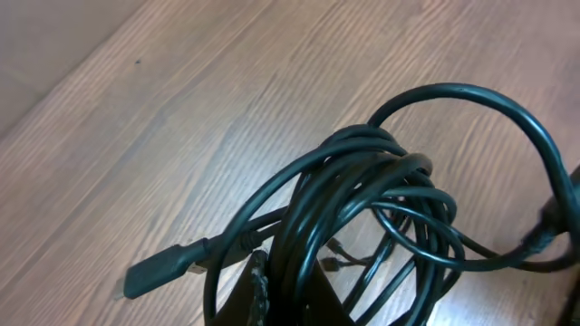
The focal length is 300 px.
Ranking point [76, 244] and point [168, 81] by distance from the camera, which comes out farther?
point [168, 81]
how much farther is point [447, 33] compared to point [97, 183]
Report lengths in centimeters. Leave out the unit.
8
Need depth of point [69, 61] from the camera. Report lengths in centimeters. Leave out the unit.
43
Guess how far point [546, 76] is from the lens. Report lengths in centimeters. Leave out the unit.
46
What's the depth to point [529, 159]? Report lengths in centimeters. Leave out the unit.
42
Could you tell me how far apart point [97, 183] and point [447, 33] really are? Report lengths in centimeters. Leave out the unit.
58
